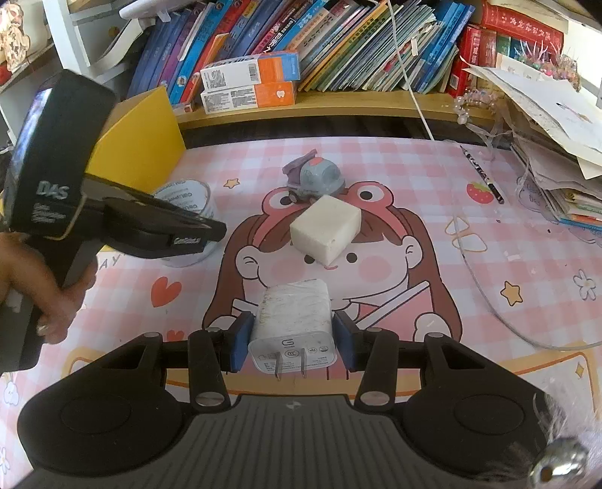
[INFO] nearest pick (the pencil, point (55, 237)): point (55, 237)
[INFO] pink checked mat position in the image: (413, 233)
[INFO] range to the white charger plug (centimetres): 12.6
